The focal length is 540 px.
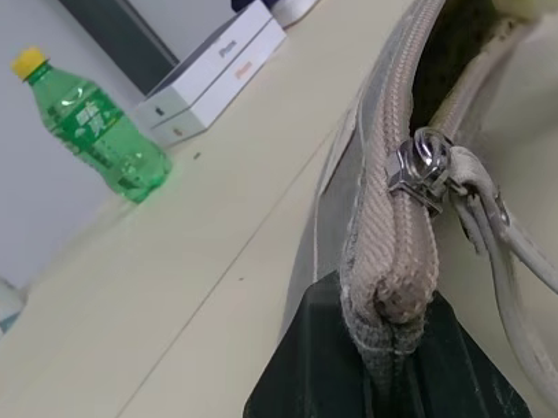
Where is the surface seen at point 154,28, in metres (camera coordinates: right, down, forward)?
(-0.212, -0.310, 0.961)

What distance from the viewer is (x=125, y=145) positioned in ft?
1.599

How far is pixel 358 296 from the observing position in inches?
2.63

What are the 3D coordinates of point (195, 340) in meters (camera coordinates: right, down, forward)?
(-0.039, 0.062, 0.256)

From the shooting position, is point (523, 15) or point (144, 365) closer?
point (523, 15)

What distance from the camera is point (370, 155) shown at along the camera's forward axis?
88 millimetres

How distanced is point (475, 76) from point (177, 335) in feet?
0.648

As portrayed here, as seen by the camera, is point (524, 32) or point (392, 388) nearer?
point (392, 388)

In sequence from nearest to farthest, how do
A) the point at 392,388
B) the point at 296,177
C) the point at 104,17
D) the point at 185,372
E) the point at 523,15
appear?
1. the point at 392,388
2. the point at 523,15
3. the point at 185,372
4. the point at 296,177
5. the point at 104,17

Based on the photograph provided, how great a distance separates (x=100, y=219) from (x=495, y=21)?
1.573 feet

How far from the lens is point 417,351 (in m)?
0.066

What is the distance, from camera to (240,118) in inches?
19.47

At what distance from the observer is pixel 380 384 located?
0.067 m

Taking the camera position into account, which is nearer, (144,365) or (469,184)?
(469,184)

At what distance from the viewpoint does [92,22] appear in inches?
35.98

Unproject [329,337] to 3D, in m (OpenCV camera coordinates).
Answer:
(0.006, 0.017, 0.068)

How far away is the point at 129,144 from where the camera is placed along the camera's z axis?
0.489 meters

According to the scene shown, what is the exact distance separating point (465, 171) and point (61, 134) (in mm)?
450

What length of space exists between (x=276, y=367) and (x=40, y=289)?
19.69 inches

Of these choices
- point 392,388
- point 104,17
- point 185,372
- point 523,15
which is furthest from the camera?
point 104,17

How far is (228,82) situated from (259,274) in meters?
0.336

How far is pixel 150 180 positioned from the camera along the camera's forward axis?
0.500 m

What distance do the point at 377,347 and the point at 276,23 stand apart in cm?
58.6
